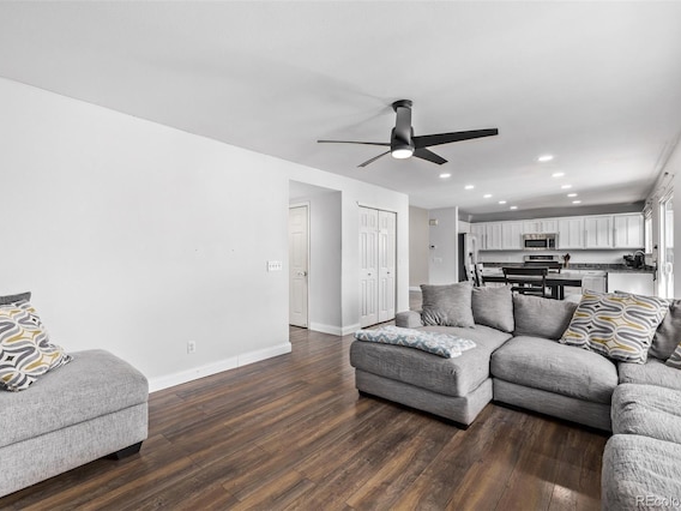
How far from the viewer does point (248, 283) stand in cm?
394

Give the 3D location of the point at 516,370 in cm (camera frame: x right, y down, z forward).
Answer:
(134, 88, 268)

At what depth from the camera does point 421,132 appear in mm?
3469

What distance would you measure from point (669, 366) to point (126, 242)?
165 inches

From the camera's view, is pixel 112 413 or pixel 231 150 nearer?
pixel 112 413

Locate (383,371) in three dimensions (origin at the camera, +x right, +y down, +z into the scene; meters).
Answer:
(0.34, 0.95, 2.83)

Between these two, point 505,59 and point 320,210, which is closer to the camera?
point 505,59

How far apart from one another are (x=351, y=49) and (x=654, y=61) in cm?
197

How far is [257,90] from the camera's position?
8.46 ft

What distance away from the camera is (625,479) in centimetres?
123

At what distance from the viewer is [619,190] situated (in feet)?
22.6

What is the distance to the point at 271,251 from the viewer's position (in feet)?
13.8

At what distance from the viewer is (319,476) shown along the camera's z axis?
76.6 inches

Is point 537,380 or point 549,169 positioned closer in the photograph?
point 537,380

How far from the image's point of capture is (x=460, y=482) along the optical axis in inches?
74.9

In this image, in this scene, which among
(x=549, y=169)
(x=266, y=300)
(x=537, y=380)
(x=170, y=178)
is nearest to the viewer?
(x=537, y=380)

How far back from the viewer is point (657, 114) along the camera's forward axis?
3.16 meters

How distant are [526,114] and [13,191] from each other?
4132mm

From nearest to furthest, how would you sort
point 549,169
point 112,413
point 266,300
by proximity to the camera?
point 112,413, point 266,300, point 549,169

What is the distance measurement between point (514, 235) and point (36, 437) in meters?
10.7

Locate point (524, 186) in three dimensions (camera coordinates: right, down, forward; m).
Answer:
(3.37, -1.27, 6.42)

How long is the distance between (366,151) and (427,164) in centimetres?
111

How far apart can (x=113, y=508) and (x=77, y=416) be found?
0.52m
